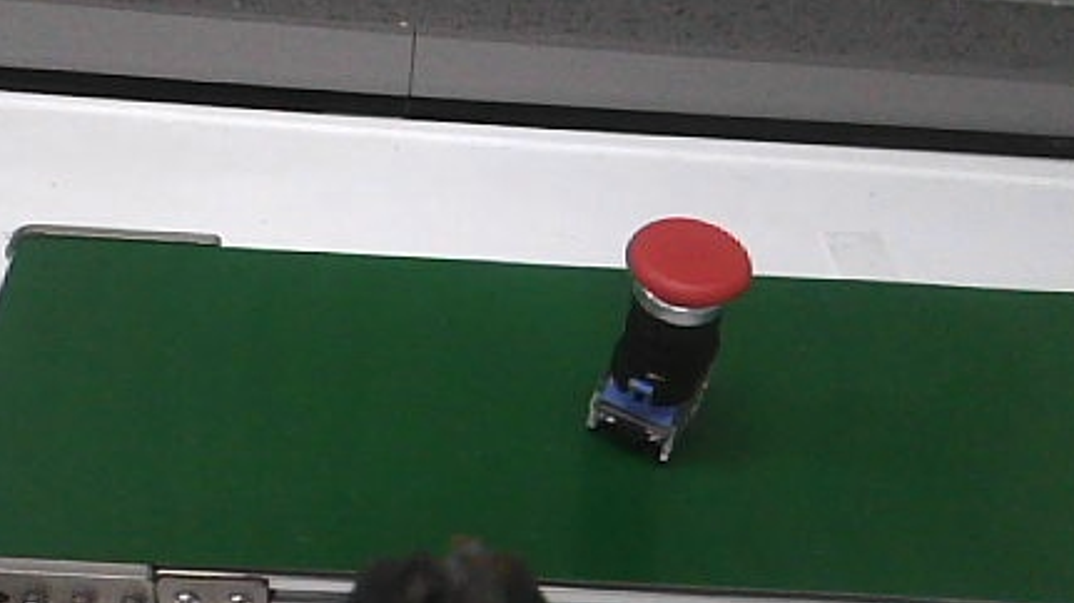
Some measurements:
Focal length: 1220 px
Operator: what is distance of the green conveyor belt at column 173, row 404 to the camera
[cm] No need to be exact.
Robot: 41
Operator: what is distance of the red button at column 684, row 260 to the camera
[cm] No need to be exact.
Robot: 36
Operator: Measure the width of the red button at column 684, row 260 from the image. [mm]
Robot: 35
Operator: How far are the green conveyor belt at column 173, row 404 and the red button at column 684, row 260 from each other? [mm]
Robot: 174
